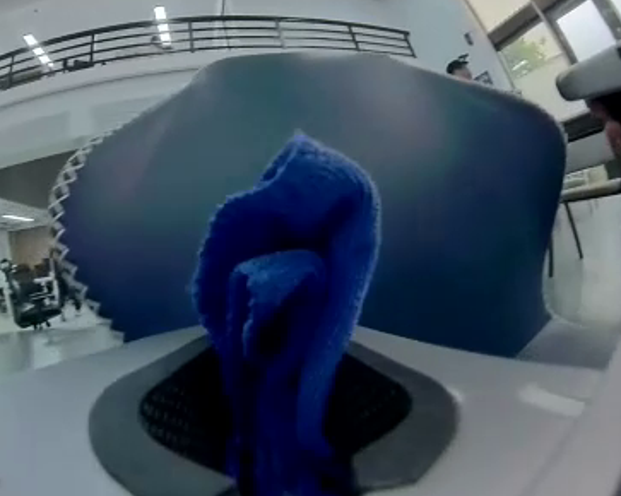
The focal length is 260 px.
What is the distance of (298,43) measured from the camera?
120.22 inches

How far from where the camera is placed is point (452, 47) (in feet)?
10.708

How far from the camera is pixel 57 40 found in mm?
1680

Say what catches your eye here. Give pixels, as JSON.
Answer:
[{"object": "blue cloth", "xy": [289, 277]}]

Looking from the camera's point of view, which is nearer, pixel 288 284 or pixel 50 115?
pixel 288 284

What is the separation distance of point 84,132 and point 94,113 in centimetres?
34.1

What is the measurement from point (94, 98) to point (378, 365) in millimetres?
3424

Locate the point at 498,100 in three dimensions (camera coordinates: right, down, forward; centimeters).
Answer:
(22.8, -16.1, 24.1)

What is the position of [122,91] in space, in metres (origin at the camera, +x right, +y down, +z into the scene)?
(-2.068, -1.683, 2.040)

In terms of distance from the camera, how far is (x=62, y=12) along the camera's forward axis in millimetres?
2272

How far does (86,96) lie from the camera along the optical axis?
74.08 inches

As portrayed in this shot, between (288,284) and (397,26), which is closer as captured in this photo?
(288,284)

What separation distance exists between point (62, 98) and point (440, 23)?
5755mm

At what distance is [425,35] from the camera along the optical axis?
3.522 meters

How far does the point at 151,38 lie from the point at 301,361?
4.151 metres

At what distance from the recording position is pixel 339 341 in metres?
0.084

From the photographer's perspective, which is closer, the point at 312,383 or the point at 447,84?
the point at 312,383

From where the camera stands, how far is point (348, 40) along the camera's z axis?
3.326m
